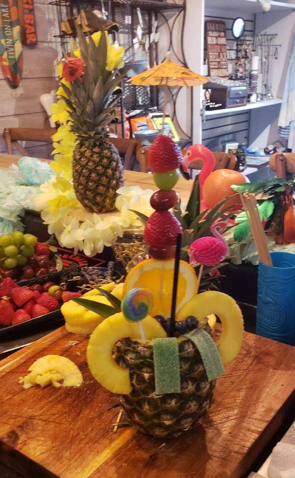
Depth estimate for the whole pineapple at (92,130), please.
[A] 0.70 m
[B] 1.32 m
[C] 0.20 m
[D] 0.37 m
B
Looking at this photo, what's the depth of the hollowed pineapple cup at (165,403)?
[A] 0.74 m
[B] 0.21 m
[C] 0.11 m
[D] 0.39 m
A
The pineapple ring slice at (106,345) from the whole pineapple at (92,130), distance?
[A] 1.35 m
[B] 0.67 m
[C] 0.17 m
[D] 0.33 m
B
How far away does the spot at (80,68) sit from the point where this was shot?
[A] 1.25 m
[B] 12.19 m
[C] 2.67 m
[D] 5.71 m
A
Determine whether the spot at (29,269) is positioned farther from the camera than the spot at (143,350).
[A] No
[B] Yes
B
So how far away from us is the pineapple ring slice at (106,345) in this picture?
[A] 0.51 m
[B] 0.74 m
B
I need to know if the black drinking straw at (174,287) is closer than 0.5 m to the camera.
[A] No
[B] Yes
A
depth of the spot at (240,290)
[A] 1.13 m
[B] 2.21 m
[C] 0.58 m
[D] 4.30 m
A
